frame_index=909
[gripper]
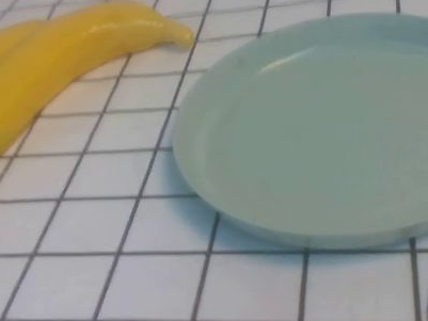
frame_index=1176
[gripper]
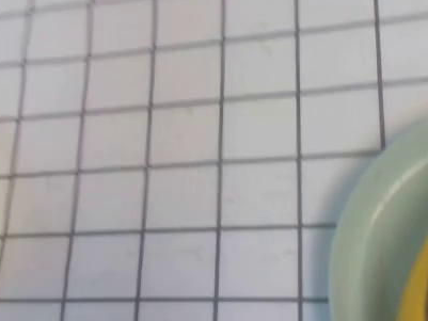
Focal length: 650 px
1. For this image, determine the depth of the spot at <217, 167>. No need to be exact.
16in
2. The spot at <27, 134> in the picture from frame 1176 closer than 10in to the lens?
no
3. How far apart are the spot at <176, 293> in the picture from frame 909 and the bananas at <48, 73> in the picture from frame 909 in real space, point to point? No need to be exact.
8in
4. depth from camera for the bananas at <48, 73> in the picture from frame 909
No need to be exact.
17in
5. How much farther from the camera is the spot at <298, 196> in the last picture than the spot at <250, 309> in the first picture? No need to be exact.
4in
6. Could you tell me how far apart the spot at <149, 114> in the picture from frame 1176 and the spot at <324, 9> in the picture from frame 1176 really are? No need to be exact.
5in
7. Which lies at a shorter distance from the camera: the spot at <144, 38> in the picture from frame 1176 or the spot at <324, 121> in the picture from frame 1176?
the spot at <324, 121> in the picture from frame 1176
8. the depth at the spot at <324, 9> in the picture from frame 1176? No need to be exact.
16in
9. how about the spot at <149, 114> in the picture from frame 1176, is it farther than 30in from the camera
no
